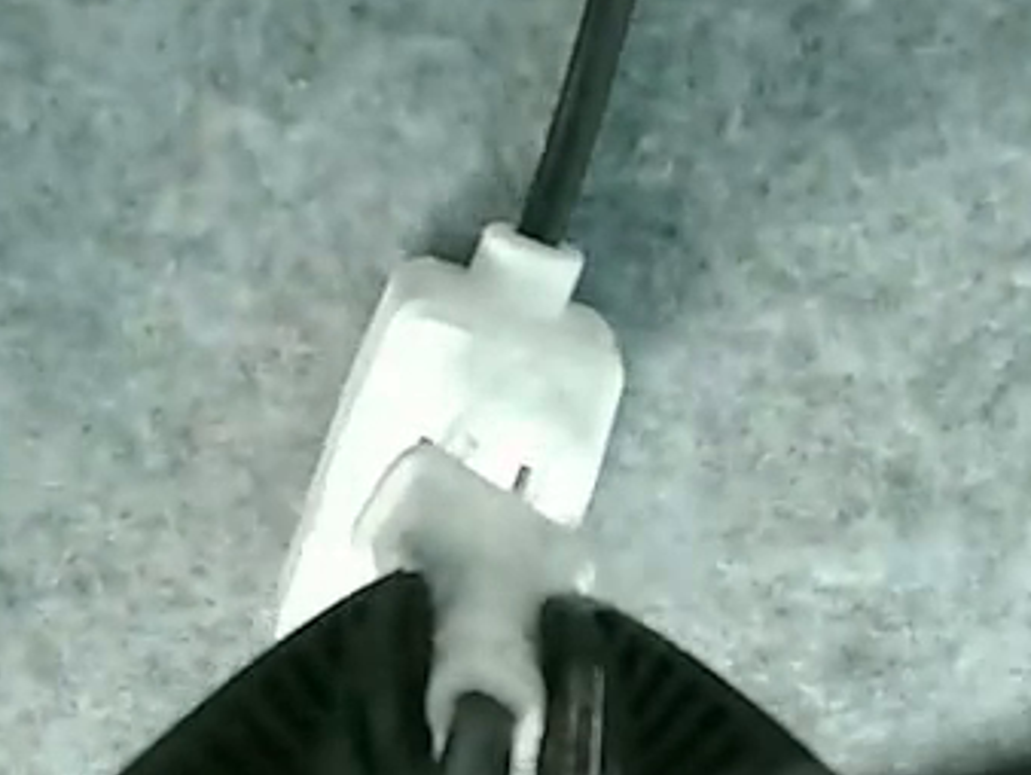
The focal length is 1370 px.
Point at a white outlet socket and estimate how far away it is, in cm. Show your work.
Location: (474, 416)
Edges: (338, 412), (589, 498)
Apparent span = sqrt((589 - 338)^2 + (498 - 412)^2) = 265 px
True span: about 2.8 cm
Distance from the camera = focal length * true span / apparent span = 1370 * 2.8 / 265 = 14.5 cm
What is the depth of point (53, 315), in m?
0.164
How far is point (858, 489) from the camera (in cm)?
17.7
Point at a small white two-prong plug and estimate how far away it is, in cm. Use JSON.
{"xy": [462, 599], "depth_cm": 12.3}
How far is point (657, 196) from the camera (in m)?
0.161
